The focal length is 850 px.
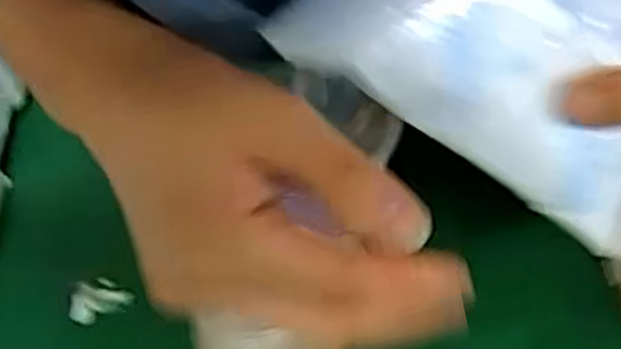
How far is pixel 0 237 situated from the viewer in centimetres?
63.3

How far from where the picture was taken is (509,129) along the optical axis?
0.31 metres

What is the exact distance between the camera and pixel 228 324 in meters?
0.52

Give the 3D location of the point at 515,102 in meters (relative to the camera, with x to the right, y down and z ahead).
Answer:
(0.075, -0.026, 0.303)

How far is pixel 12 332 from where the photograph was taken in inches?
23.27

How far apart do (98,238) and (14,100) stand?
0.434 ft

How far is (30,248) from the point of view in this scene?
2.040 ft

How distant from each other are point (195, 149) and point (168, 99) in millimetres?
19

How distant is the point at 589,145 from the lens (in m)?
0.31

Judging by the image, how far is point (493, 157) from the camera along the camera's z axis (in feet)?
1.03

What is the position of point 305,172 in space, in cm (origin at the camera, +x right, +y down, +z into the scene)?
(-0.1, -0.1, 26.0)

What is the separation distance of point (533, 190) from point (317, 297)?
0.10 metres

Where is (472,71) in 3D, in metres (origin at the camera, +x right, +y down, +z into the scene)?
(0.058, -0.037, 0.300)

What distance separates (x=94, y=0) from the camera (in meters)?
0.29

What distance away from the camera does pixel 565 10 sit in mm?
293

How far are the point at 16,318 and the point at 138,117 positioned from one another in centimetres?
36.7
